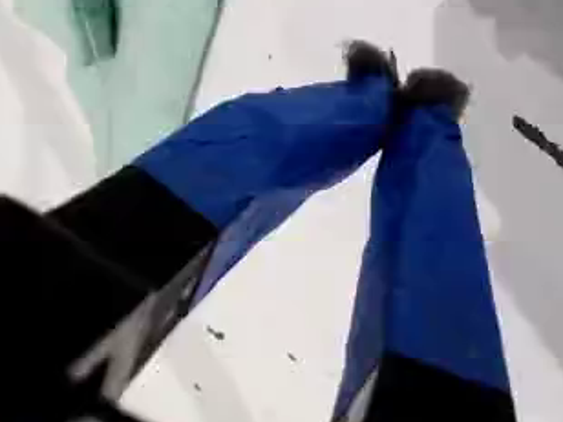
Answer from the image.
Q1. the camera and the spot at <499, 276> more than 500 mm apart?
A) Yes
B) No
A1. B

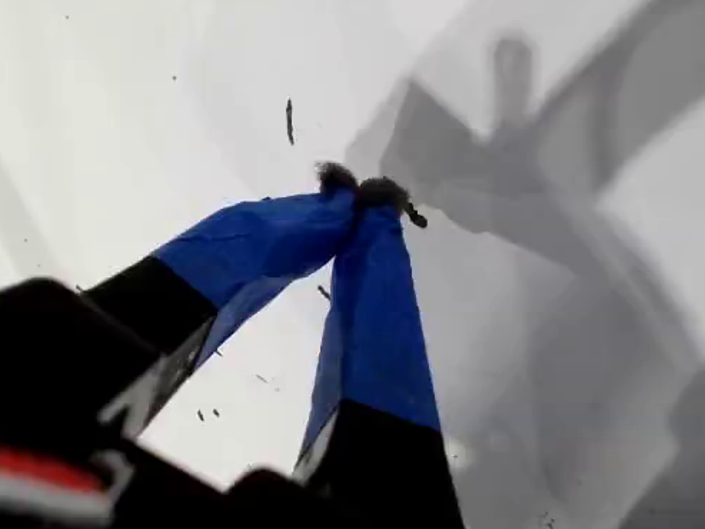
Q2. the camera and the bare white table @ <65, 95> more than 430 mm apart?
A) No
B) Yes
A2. A

